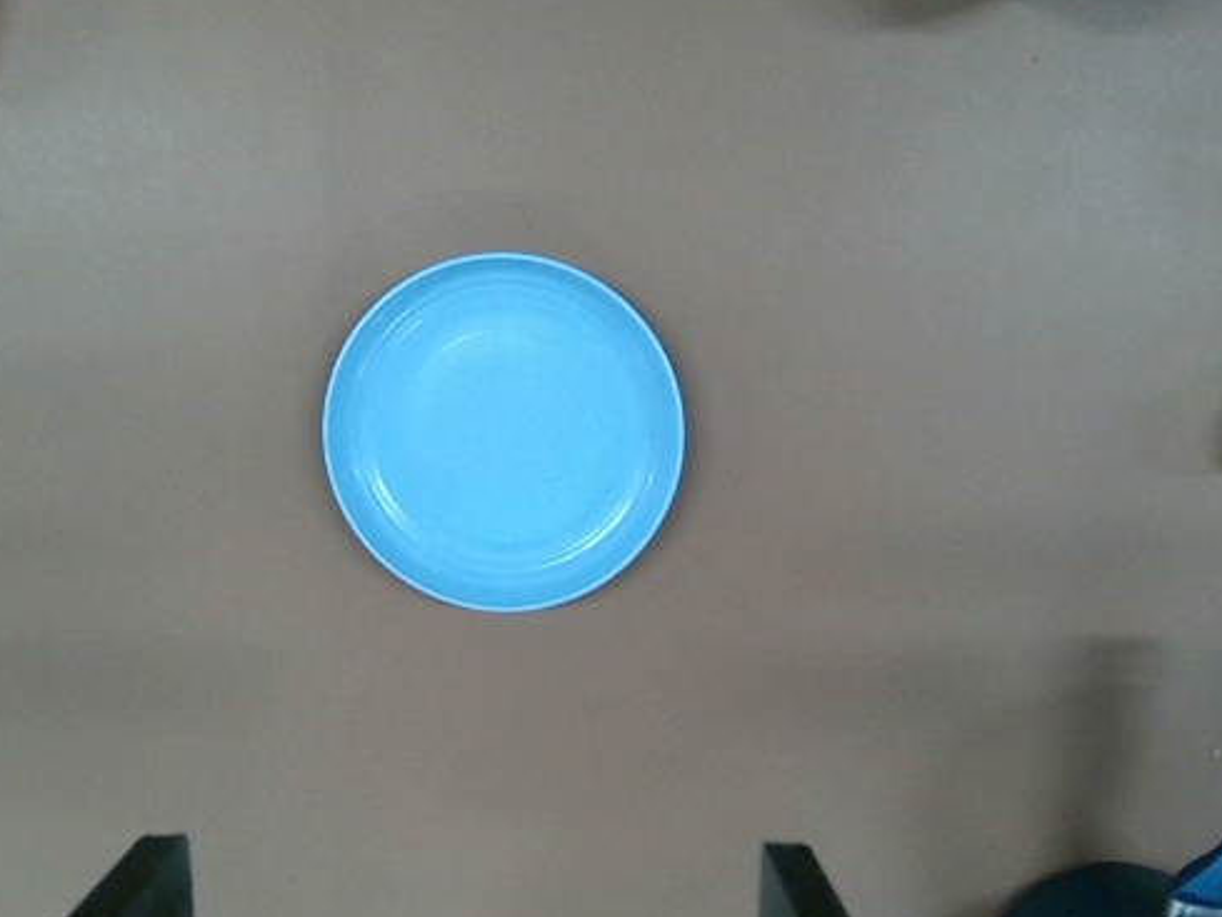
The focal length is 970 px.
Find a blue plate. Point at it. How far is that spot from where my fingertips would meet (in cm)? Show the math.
Where the fingertips would meet: at (485, 865), depth: about 16.4 cm
Blue plate: at (506, 436), depth: about 55.0 cm
Ahead = object depth - fingertip depth = 55.0 - 16.4 = 38.6 cm
Right of the fingertips: about -1.3 cm
Down from the fingertips: about -10.4 cm
Distance = sqrt(ahead^2 + right^2 + down^2) = sqrt(38.6^2 + (-1.3)^2 + (-10.4)^2) = 40.0 cm
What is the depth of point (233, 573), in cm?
57.8
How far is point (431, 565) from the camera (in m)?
0.564
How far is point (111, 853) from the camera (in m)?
0.623
